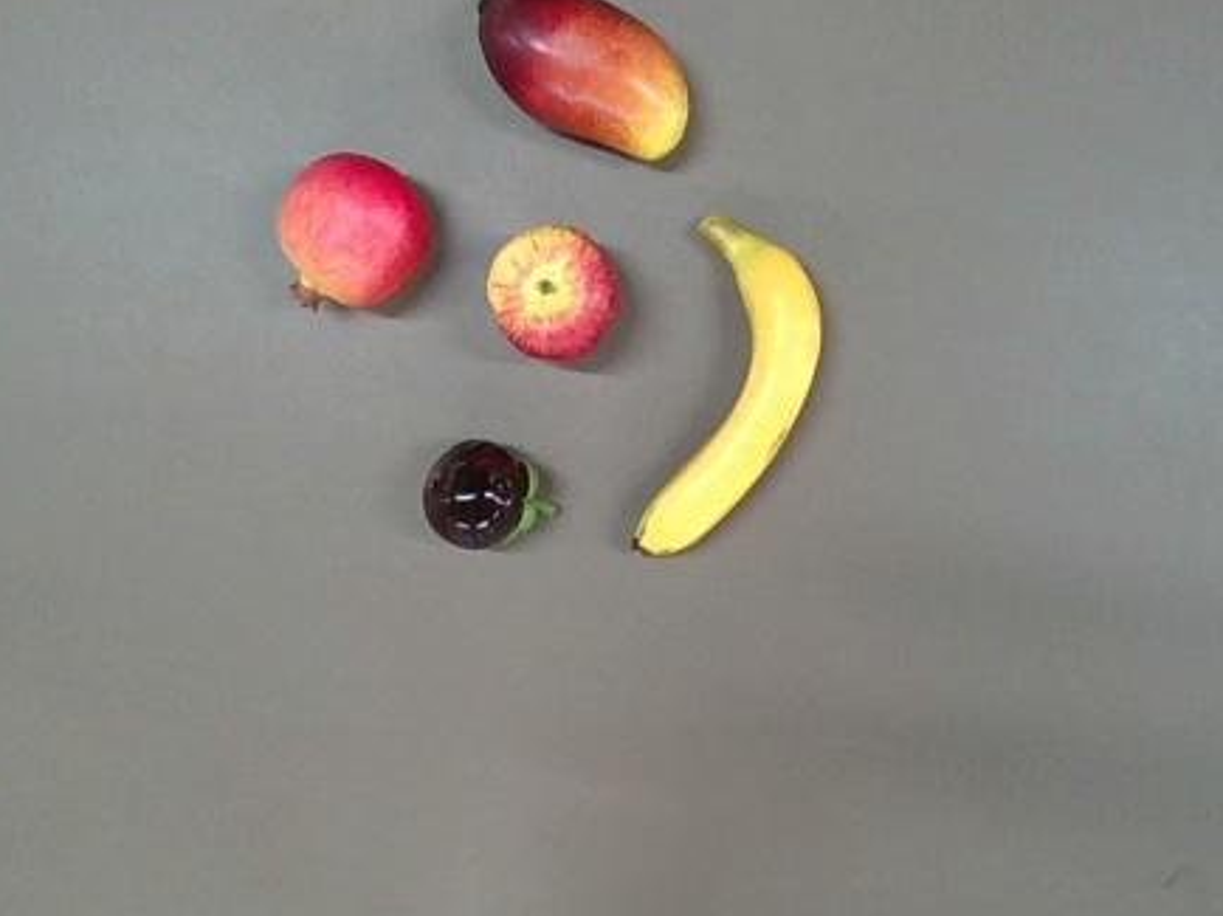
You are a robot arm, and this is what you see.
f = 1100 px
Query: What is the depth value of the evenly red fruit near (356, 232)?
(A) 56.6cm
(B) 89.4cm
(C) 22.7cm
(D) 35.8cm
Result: A
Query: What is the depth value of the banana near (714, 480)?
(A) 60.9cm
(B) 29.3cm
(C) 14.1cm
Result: A
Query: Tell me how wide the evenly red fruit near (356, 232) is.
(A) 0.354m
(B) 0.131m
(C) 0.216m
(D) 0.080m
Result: D
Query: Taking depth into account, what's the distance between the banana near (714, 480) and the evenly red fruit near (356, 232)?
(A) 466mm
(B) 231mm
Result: B
